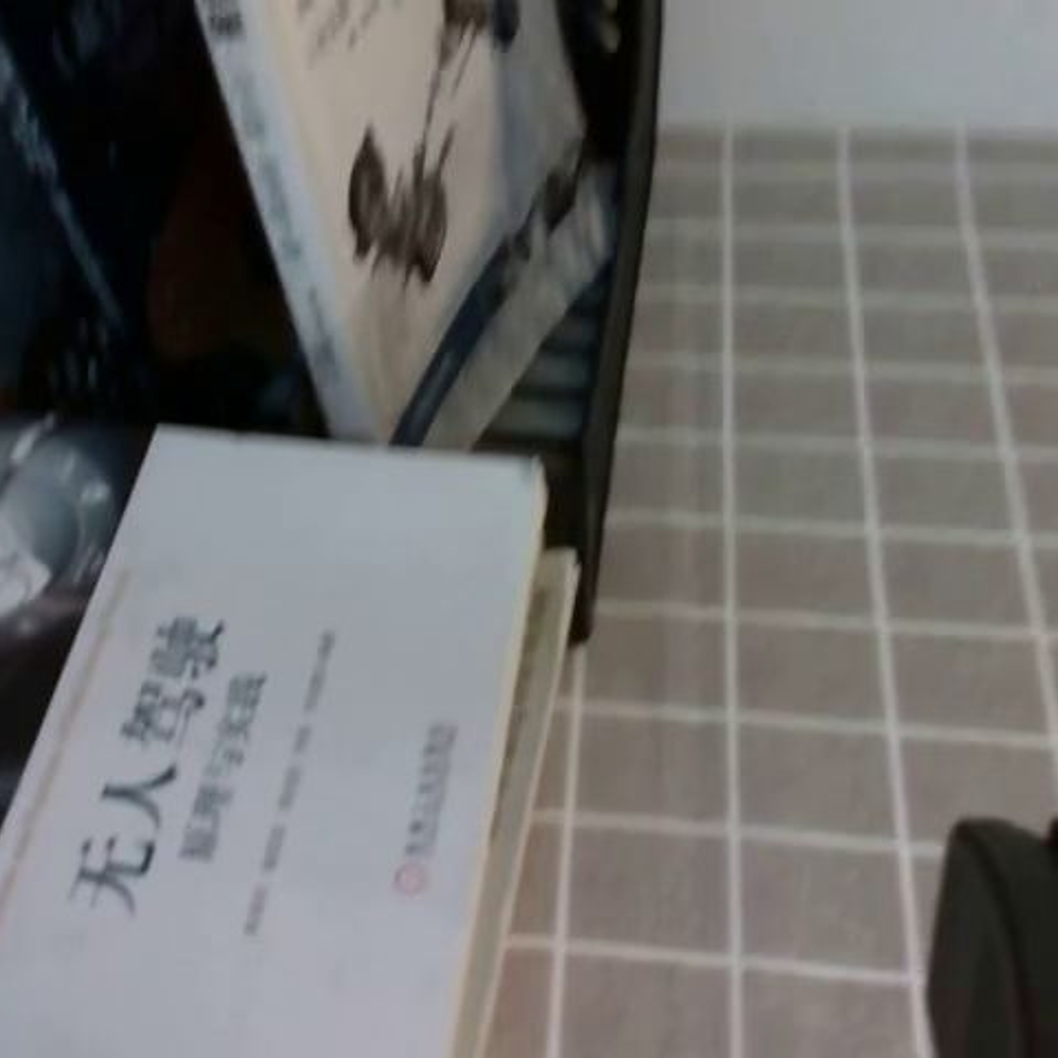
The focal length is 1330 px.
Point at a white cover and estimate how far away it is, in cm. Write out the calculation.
Location: (391, 560)
Endpoints: (42, 728), (491, 805)
Span in pixels = √((491 − 42)² + (805 − 728)²) = 456 px
Actual span ≈ 10.7 cm
Distance = focal length × actual span / span in pixels = 1330 × 10.7 / 456 = 31.2 cm
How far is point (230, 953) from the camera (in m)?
0.28
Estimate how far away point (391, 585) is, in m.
0.33
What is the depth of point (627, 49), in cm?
53.1
